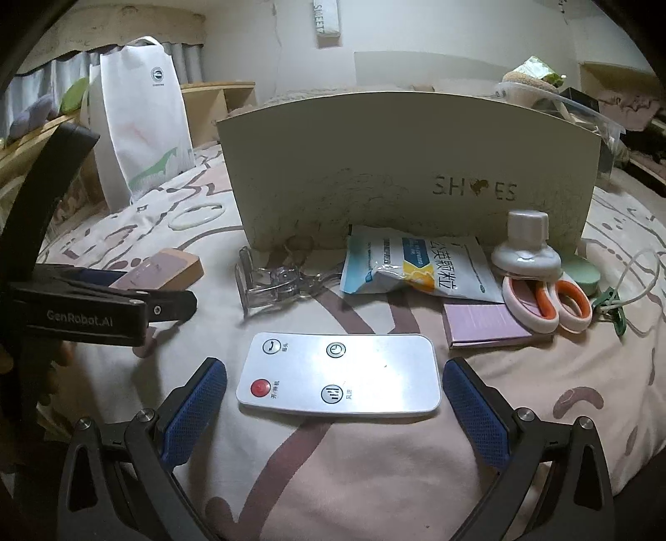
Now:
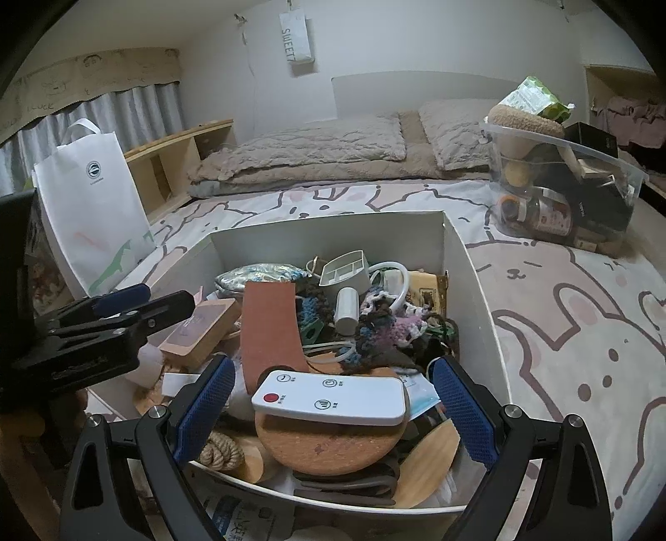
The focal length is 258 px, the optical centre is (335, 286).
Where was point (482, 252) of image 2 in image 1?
hidden
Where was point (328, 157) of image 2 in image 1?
hidden
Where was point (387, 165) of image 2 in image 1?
hidden
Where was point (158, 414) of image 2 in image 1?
on the gripper
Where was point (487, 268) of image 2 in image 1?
hidden
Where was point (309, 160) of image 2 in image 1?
hidden
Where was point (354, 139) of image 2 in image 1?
hidden
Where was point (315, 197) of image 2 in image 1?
hidden
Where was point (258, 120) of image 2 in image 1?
[280, 84]
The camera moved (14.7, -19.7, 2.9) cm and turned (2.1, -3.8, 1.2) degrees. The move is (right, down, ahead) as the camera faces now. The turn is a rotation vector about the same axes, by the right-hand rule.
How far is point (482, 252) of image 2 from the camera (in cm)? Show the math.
Same point in image 1: hidden, so can't triangulate
Depth by eye ≈ 37.4 cm
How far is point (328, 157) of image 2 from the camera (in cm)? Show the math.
Same point in image 1: hidden, so can't triangulate
Depth by eye ≈ 76.9 cm
